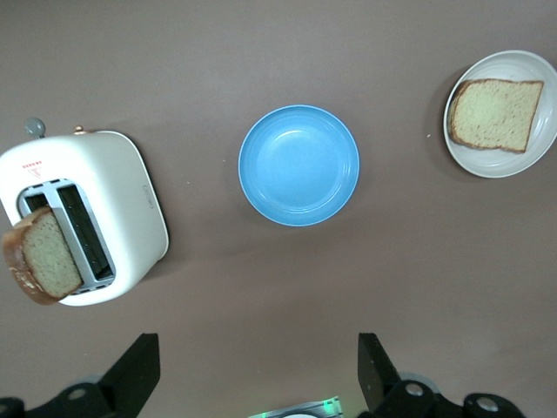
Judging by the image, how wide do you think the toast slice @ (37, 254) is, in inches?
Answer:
For the toast slice @ (37, 254), the width is 2.9 in.
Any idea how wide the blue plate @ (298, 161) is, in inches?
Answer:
The width across the blue plate @ (298, 161) works out to 7.8 in.
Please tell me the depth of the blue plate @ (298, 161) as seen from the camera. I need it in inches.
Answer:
The z-distance from the camera to the blue plate @ (298, 161) is 22.4 in.
